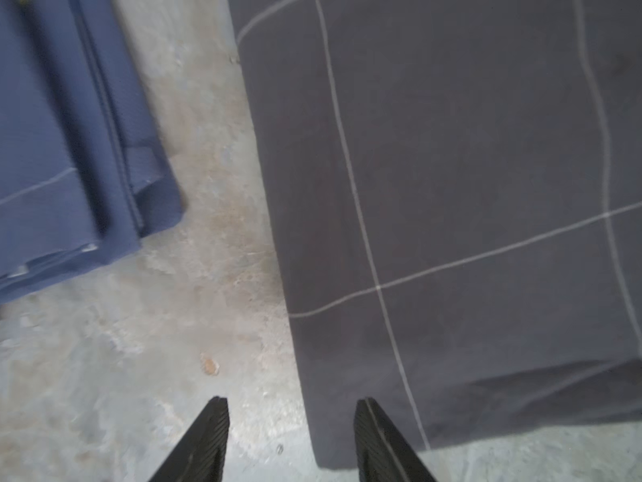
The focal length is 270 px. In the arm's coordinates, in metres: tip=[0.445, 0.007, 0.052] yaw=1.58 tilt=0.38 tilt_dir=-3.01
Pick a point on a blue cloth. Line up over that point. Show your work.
Blue cloth: at (9, 158)
Going straight down, the gripper lands at: (299, 359)
Error right in the image ≈ -0.128 m
Error up in the image ≈ 0.084 m
Image right, in the arm's axes = (cos(yaw), sin(yaw)) = (cos(1.58), sin(1.58)) = (-0.009, 1.000)
Image up, in the arm's axes = (-sin(yaw), cos(yaw)) = (-1.000, -0.009)
Move = error right × image right + error up × image up = -0.128 × (-0.009, 1.000) + 0.084 × (-1.000, -0.009) = (-0.083, -0.129) m
New position = tip + move = (0.445, 0.007) + (-0.083, -0.129) = (0.362, -0.122) m
Length of the move = √((-0.083)² + (-0.129)²) = 0.153 m
Lined up to begin with (within 0.02 m)? 0.153 ≥ 0.02, so no
